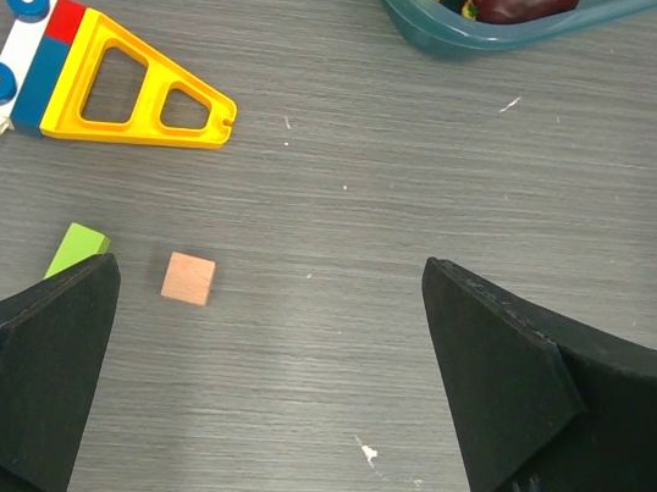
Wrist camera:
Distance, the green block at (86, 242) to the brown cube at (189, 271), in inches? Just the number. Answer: 2.9
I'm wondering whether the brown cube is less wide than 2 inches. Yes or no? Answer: yes
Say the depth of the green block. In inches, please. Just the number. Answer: 13.9
